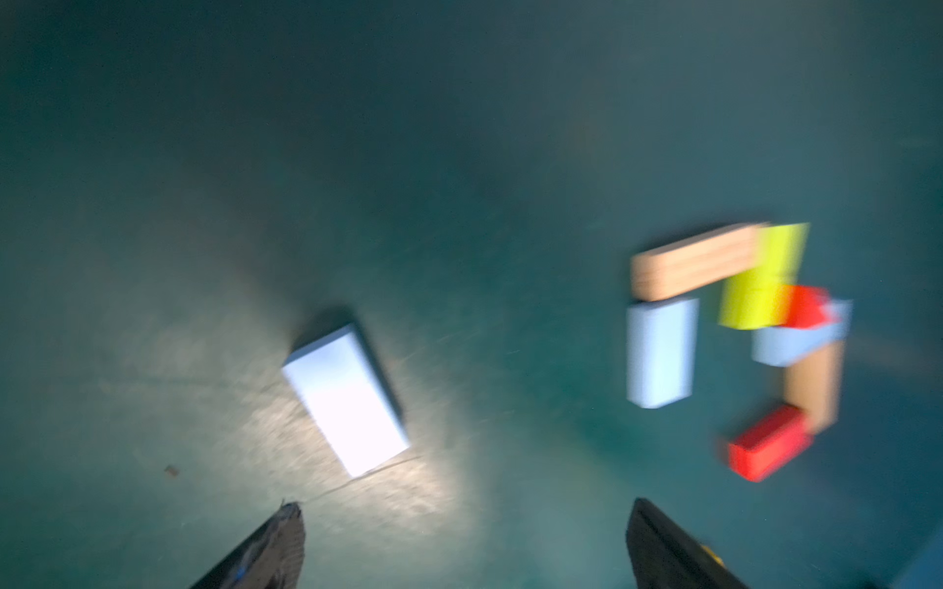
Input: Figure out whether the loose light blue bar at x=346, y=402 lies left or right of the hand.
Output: left
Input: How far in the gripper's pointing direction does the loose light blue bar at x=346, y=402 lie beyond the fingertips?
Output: 0.048 m
